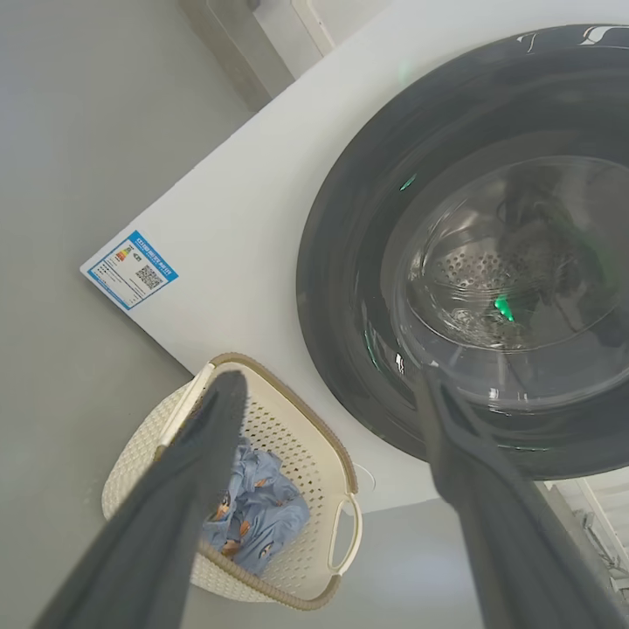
Across, is the blue-edged label bigger than 0.05 m? Yes or no?
yes
Which is nearest the camera out of the cream perforated basket and the white washing machine?
white washing machine
Please determine how far apart the white washing machine seen at x=538, y=190 and the blue-edged label seen at x=130, y=272 are. Use metres. Leave out the unit.
0.451
